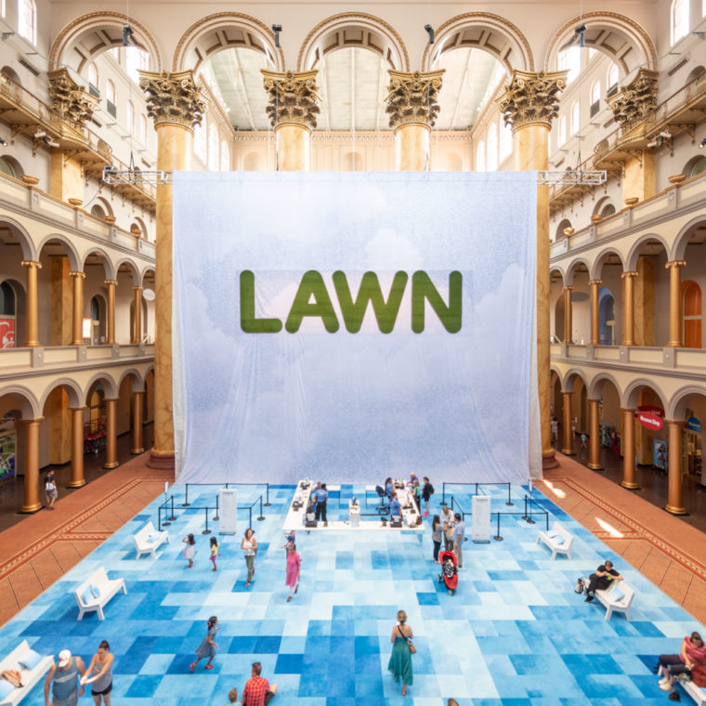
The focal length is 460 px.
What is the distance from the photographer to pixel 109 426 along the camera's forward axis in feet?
62.4

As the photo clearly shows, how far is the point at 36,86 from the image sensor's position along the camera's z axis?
57.6ft

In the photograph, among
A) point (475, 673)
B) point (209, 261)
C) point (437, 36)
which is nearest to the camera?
point (475, 673)

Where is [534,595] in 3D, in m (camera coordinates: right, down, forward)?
(3.73, 4.99, 9.46)

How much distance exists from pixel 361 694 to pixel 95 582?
5.75m

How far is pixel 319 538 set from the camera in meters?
12.3

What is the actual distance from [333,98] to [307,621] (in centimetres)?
3042

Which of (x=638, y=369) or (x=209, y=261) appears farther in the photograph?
(x=638, y=369)

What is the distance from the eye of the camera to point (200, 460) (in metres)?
11.5

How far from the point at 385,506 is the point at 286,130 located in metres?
14.4

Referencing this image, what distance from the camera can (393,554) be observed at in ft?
37.4

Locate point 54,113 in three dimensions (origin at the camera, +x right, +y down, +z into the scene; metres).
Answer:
(-11.61, -9.30, 17.89)

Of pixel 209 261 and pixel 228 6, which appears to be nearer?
pixel 209 261

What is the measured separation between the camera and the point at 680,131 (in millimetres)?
16969

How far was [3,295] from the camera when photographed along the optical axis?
17.4 m

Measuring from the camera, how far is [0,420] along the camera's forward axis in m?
17.1

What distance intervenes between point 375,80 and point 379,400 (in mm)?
24487

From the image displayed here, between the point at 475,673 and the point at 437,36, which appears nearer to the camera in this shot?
the point at 475,673

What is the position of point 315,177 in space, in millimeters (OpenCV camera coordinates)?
(-917, -4266, 11211)

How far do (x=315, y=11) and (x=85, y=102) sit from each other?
395 inches

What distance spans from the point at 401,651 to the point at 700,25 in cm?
2160

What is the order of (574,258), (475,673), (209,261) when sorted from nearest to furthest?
(475,673) < (209,261) < (574,258)

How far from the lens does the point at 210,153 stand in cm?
2938
